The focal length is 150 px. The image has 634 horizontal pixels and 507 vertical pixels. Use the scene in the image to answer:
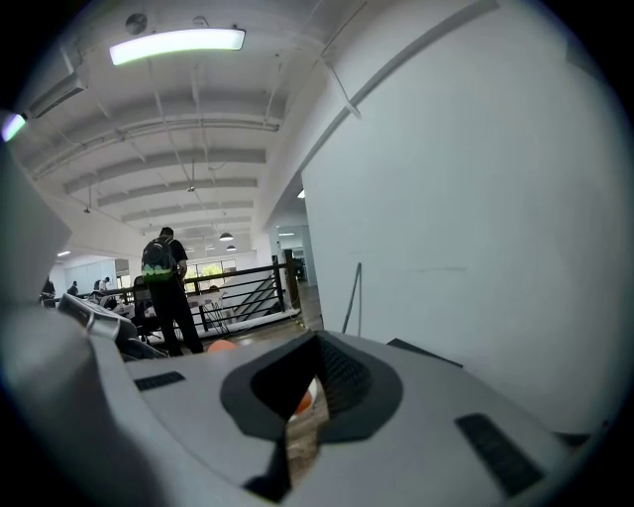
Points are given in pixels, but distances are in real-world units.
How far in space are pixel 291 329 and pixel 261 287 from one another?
42.09 inches

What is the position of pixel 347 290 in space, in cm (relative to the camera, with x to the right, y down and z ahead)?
(24.0, 29.8, 123.0)

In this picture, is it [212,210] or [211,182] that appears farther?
[212,210]

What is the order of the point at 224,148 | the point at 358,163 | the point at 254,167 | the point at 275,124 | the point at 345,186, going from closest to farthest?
1. the point at 358,163
2. the point at 345,186
3. the point at 275,124
4. the point at 224,148
5. the point at 254,167

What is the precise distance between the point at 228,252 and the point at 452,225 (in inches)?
242.68

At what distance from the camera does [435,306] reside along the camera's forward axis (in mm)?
611

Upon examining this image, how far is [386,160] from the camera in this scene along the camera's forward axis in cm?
74.7

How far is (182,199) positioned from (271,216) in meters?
3.604

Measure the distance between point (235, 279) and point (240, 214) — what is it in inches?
148.78

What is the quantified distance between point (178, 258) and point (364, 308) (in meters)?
1.857

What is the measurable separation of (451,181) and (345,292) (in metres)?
1.061

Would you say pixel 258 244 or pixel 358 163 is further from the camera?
pixel 258 244

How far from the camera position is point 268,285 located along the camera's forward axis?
2.842 metres

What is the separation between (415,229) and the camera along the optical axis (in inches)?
26.76

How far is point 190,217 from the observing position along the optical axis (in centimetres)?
465.4

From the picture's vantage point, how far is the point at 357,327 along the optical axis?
3.784ft

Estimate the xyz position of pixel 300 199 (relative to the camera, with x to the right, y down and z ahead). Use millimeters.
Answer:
(-567, -1764, 4554)

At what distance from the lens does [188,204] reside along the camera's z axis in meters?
4.275

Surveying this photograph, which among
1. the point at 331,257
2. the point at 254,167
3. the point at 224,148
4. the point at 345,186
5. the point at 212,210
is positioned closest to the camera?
the point at 345,186

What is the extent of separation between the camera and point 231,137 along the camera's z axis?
7.419ft

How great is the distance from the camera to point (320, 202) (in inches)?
56.50

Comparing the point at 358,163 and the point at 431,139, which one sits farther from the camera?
the point at 358,163

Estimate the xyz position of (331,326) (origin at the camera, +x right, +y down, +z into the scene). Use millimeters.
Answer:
(136, 758, 1509)
